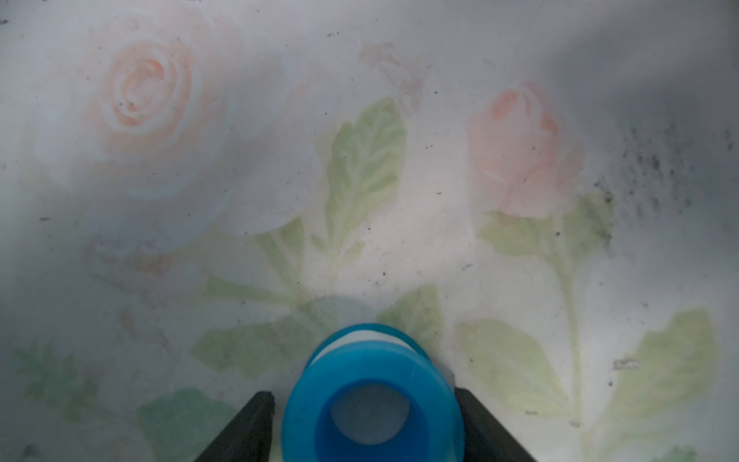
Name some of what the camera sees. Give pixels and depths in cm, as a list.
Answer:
- blue sealing tape roll (431, 384): 7.6 cm

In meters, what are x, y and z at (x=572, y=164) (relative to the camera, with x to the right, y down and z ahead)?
(0.081, -0.029, 0.100)

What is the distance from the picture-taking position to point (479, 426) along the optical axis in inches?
2.89

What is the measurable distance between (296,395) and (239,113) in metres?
0.097

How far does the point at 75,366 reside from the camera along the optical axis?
97 millimetres

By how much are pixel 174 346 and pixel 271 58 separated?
0.110 m

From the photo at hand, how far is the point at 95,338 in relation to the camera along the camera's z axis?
0.320 ft

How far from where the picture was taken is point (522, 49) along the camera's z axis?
101 mm

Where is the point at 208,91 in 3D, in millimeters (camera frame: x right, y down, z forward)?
(-60, -56, 101)

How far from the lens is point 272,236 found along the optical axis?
99 millimetres

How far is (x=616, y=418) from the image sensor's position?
0.314 feet

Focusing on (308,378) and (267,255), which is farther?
(267,255)

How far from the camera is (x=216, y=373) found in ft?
0.317

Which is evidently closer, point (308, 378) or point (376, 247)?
point (308, 378)

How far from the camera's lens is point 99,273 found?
0.099m

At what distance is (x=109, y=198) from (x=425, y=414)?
0.441 feet

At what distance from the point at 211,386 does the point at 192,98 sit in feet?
0.340
